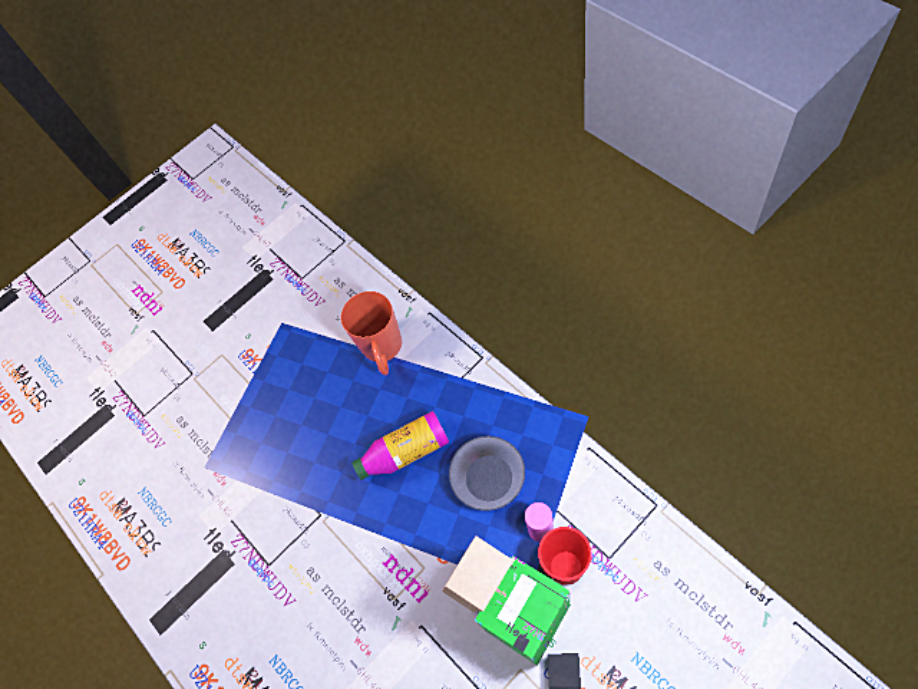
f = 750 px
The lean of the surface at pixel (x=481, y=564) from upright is 78 deg.
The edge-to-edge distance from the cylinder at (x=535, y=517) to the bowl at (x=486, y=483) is 3.0 cm.
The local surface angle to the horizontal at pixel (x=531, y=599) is 0 deg.
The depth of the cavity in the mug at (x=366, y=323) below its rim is 9.0 cm.
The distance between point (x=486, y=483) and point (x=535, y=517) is 12.0 cm.
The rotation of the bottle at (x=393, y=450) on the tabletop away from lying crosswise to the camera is 27 deg.
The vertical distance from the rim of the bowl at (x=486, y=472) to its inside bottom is 2.9 cm.
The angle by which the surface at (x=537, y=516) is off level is 0 deg.
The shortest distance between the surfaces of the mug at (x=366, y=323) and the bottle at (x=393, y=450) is 8.4 cm.
